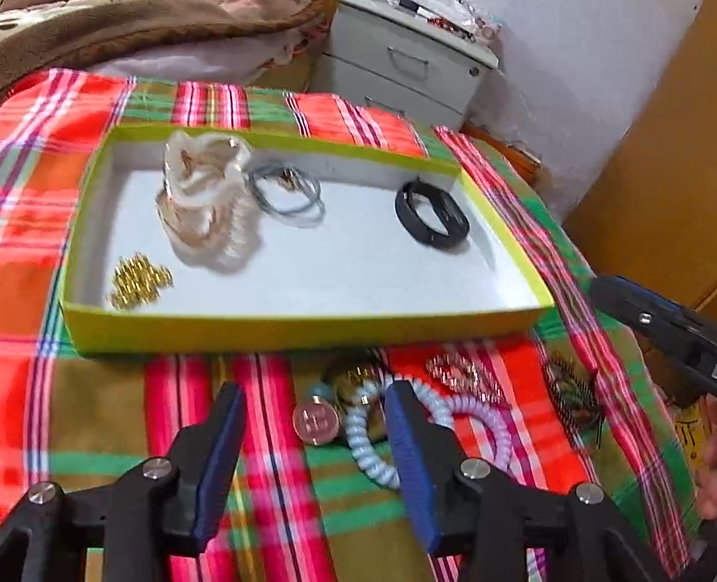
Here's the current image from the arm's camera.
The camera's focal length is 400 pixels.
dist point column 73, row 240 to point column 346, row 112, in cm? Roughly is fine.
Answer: 30 centimeters
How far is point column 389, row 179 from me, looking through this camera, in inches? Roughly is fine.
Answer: 12 inches
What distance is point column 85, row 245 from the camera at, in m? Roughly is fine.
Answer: 0.16 meters
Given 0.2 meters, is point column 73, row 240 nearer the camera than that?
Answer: Yes
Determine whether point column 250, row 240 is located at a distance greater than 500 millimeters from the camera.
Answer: No
